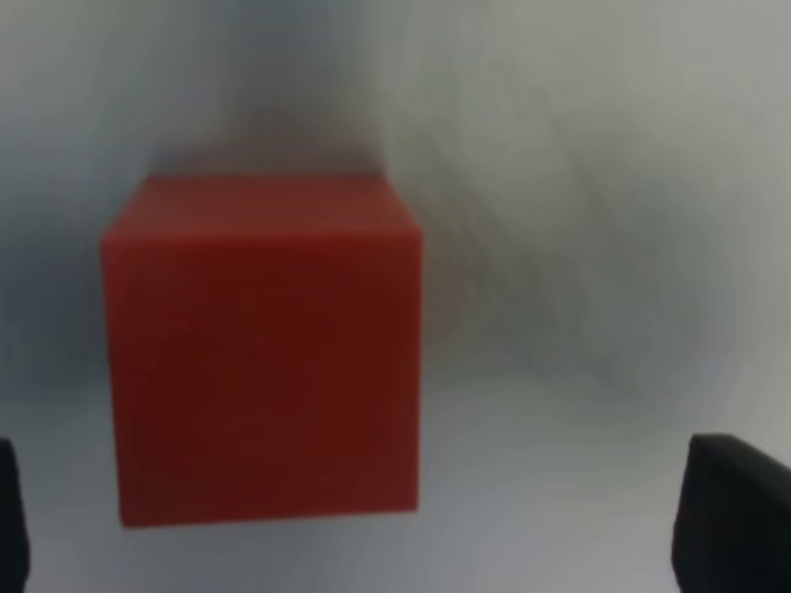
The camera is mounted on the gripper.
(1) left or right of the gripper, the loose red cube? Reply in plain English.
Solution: Left, that's it.
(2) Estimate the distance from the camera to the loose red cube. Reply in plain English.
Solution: Roughly 4.4 inches.
